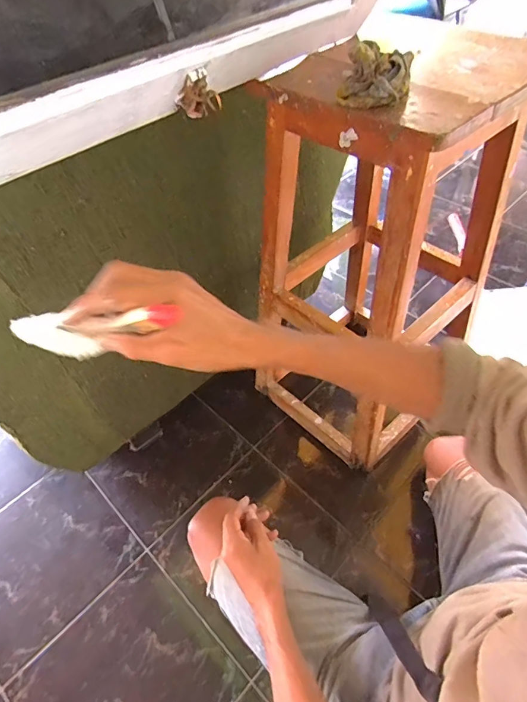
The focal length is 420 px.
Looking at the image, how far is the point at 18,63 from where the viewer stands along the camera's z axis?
12.23 inches

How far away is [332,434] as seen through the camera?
926 mm

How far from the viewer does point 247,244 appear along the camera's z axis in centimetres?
85.2

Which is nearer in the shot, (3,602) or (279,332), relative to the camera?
(279,332)

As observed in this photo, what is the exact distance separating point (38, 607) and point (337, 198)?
1534mm

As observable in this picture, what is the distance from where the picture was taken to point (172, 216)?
0.70 metres

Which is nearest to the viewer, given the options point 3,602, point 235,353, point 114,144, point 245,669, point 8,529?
point 235,353

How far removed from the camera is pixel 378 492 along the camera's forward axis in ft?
2.85

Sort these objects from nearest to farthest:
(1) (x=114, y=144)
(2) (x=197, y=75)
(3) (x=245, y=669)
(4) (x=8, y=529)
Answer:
(2) (x=197, y=75) < (1) (x=114, y=144) < (3) (x=245, y=669) < (4) (x=8, y=529)

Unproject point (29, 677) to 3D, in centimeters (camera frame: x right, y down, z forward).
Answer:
(-39.9, 55.7, 73.2)

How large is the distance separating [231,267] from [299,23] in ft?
1.44

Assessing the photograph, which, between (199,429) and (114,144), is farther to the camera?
(199,429)

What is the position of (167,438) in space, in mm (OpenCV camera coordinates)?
(-220, 203, 980)

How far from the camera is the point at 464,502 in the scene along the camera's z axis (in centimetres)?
70.1

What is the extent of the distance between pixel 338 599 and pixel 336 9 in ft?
2.50

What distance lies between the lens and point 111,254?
63.6cm

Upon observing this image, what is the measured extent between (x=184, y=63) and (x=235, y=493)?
30.03 inches

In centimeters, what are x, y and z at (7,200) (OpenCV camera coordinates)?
(-30.0, -17.6, 50.6)

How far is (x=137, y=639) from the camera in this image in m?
0.76

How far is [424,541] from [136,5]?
904 millimetres

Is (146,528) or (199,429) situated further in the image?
(199,429)

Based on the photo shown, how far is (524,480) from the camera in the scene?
0.33m

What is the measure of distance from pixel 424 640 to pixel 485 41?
72.4 cm
